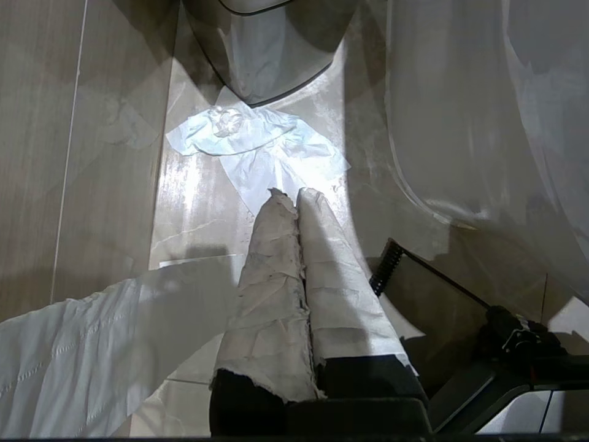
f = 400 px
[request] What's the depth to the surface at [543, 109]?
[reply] Roughly 10.2 inches.
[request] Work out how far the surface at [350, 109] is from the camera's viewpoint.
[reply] I'd estimate 25.1 inches.
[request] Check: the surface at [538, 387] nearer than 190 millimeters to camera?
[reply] no
